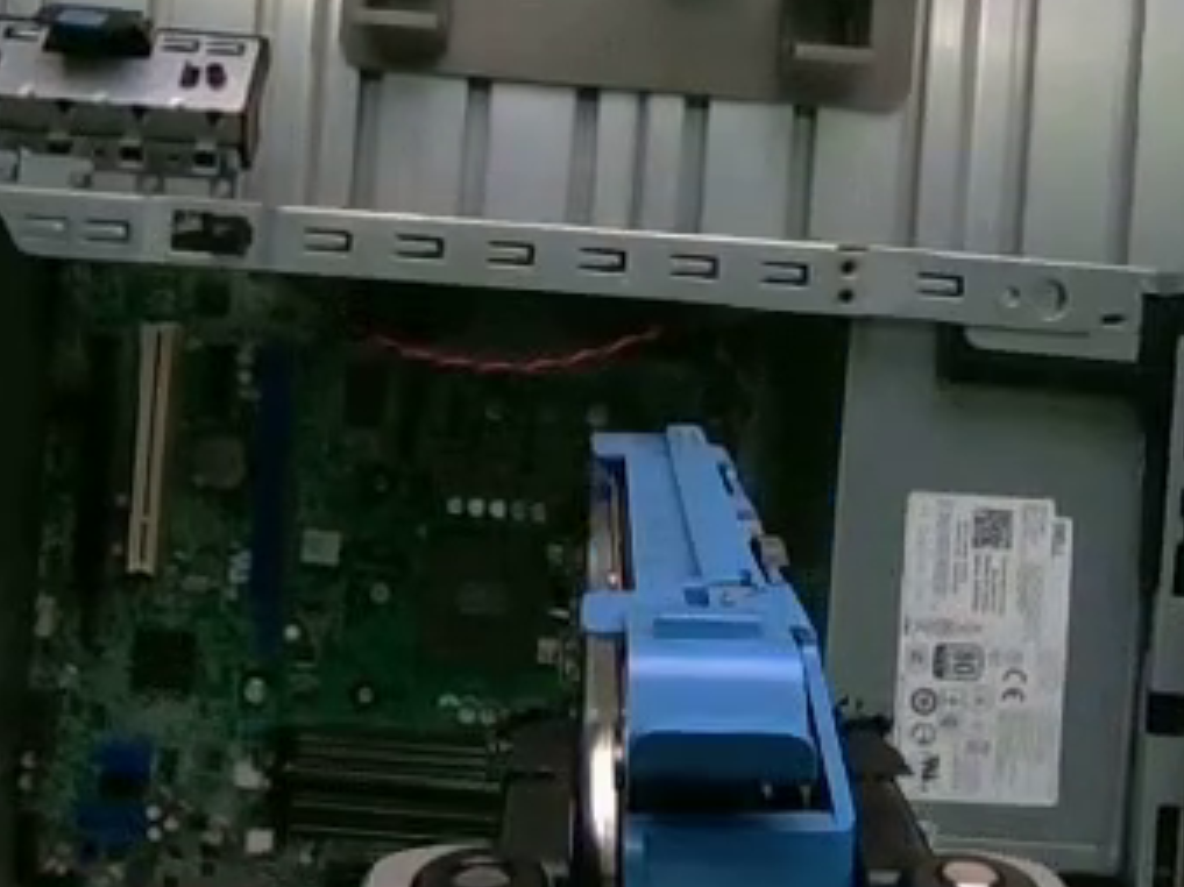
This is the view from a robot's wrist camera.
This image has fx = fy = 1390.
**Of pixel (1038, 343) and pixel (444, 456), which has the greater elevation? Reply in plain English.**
Of pixel (1038, 343) and pixel (444, 456), pixel (1038, 343) is higher.

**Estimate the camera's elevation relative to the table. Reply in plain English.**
The lens's height over the table is 0.506 m.

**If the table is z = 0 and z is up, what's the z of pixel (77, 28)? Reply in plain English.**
Relative to the table, the height of pixel (77, 28) is 0.140 m.

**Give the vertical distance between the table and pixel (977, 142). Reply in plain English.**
Measured up from the table, pixel (977, 142) is at 0.000 m.

